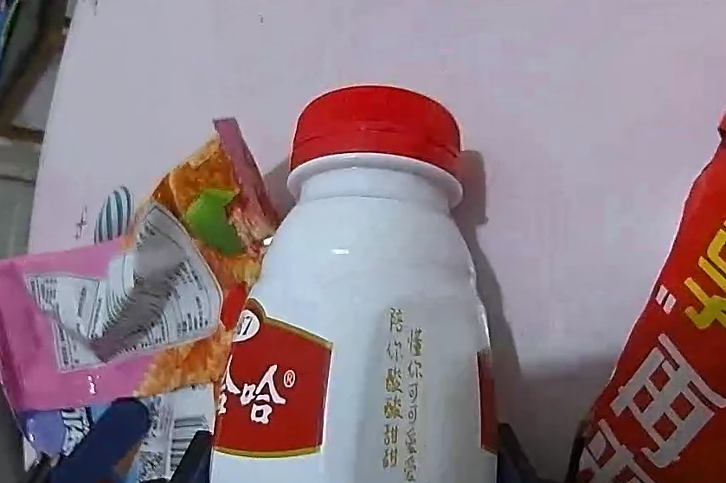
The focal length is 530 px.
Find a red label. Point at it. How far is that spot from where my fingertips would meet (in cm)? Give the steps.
Where the fingertips would meet: pixel (360, 454), depth ≈ 12.9 cm
Red label: pixel (273, 388), depth ≈ 8.9 cm
Forward = object depth - fingertip depth = 8.9 - 12.9 = -4.0 cm
Right of the fingertips ≈ -1.5 cm
Down from the fingertips ≈ -2.3 cm
Straight-line distance = sqrt(forward^2 + right^2 + down^2) = sqrt((-4.0)^2 + (-1.5)^2 + (-2.3)^2) = 4.9 cm
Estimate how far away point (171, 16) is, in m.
0.218
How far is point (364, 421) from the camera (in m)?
0.086
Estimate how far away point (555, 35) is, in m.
0.110
